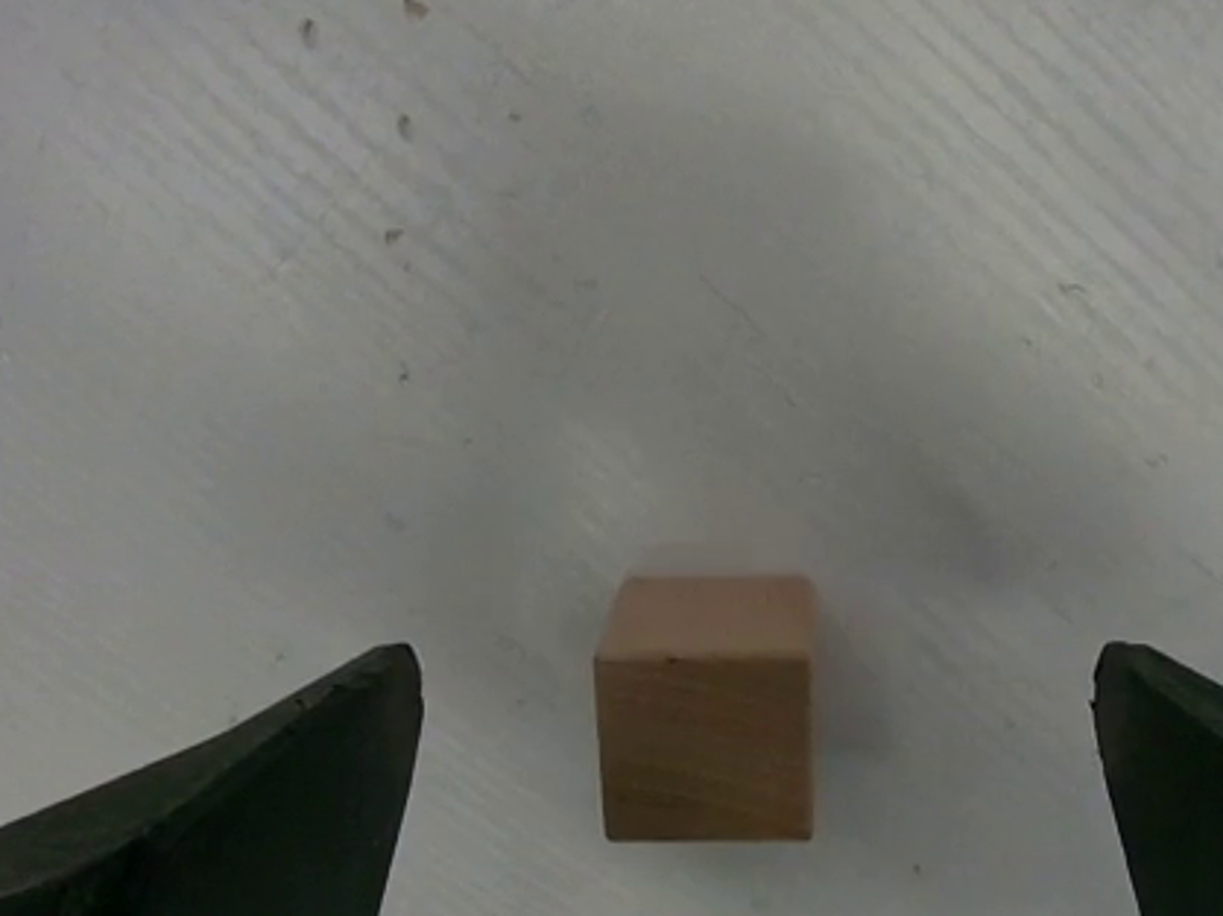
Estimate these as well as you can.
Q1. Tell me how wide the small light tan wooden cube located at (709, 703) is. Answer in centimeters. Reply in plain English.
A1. The small light tan wooden cube located at (709, 703) is roughly 2.8 centimeters across.

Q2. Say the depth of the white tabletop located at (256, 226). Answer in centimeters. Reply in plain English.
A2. The white tabletop located at (256, 226) sits 16.4 centimeters from the camera.

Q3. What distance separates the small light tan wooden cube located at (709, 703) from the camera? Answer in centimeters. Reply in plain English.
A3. Looking through the camera, the small light tan wooden cube located at (709, 703) is about 15.1 centimeters away.

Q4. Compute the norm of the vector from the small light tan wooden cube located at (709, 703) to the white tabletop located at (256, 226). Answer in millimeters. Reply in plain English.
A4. The small light tan wooden cube located at (709, 703) and the white tabletop located at (256, 226) sit about 94 millimeters from each other.

